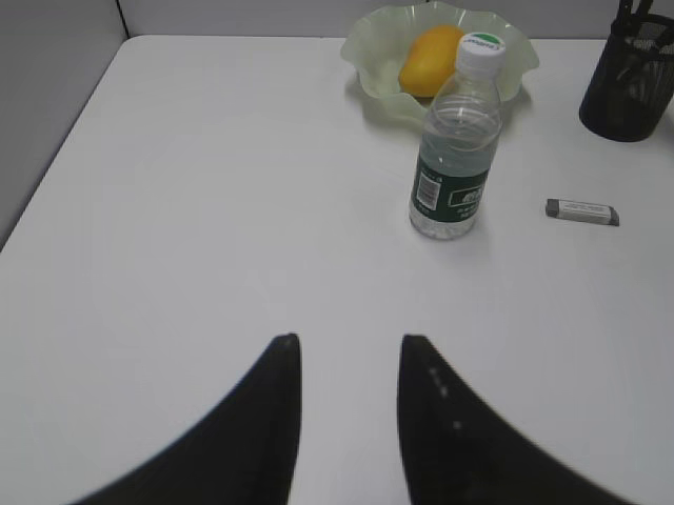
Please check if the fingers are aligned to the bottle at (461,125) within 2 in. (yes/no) no
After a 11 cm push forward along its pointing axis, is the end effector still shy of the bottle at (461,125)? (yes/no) yes
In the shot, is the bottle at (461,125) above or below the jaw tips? above
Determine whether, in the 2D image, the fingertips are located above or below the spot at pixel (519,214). below
